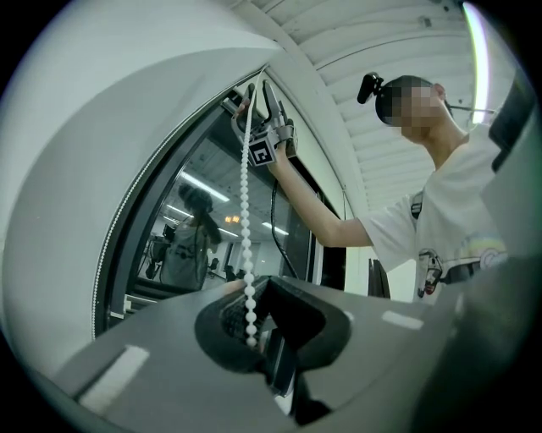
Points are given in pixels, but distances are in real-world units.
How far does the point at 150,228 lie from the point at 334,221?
458mm

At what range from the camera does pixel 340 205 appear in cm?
136.0

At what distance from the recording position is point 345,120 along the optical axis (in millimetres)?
1057

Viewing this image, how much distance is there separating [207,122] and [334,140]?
1.23 metres

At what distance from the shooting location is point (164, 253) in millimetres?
259

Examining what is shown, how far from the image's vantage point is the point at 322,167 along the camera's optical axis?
1.04m

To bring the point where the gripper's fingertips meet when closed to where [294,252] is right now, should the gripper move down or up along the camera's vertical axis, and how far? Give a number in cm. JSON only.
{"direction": "down", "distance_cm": 14.7}

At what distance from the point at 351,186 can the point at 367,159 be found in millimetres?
434

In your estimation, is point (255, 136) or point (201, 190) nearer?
point (255, 136)

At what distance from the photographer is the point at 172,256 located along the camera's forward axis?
0.885 ft

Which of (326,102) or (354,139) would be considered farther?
(354,139)

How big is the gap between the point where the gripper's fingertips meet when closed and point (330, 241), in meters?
0.27

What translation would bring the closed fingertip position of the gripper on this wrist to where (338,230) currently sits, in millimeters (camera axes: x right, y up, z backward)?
(179, 10, -208)

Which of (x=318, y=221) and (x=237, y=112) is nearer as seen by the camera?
(x=237, y=112)

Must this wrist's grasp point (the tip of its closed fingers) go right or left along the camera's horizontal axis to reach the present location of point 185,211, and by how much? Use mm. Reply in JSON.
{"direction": "left", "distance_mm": 234}

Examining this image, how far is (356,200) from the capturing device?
1922 millimetres

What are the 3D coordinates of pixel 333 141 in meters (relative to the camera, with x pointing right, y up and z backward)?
(0.648, 0.733, -1.107)

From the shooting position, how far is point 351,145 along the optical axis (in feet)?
4.22

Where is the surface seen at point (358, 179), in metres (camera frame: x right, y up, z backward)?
(1.324, 0.511, -1.628)

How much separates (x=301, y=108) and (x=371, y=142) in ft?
3.31

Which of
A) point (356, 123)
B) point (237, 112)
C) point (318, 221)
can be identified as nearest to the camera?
point (237, 112)

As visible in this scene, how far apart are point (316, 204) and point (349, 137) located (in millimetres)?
1489

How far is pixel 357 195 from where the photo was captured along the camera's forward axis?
184.8 cm

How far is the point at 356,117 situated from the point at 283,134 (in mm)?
1426

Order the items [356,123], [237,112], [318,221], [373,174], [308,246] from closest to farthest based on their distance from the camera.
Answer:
[237,112] < [318,221] < [308,246] < [356,123] < [373,174]

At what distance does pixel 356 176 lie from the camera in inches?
60.84

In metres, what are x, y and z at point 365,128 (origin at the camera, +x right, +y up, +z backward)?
(1.061, 0.950, -1.048)
